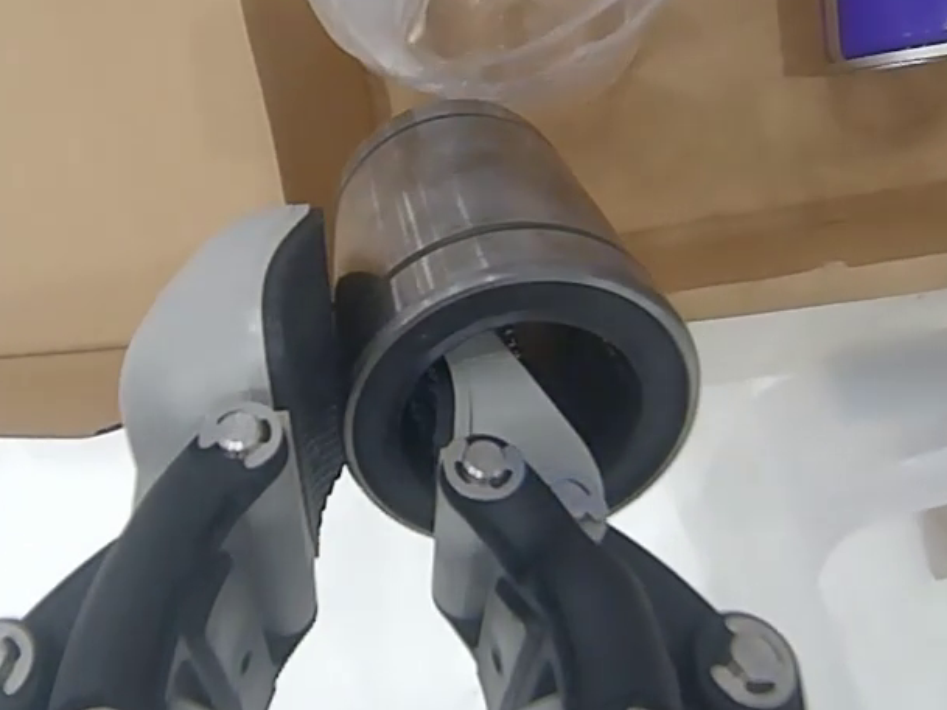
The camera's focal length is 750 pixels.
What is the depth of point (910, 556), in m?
0.227
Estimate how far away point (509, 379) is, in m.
0.113
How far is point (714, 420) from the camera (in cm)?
23.5
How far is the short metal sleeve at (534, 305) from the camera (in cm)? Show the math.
Physical span ~ 5.1 cm
Edge pixels: (337, 326), (660, 292)
Apparent span = sqrt((660 - 337)**2 + (326 - 292)**2) = 325 px
Distance = focal length * physical span / apparent span = 750 * 5.1 / 325 = 11.8 cm
